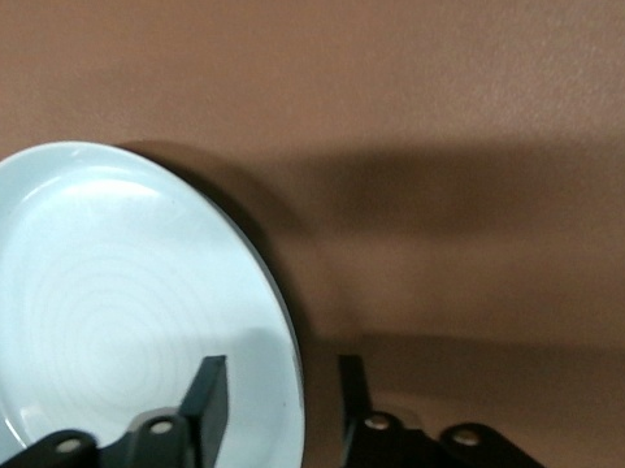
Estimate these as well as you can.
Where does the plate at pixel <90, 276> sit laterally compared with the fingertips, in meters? Should be 0.085 m to the left.
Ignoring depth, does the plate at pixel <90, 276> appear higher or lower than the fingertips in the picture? In the picture, the plate at pixel <90, 276> appears higher than the fingertips.
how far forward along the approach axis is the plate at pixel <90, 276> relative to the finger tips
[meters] That'd be 0.055 m.
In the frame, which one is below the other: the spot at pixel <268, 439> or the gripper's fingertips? The spot at pixel <268, 439> appears below the gripper's fingertips in the frame.
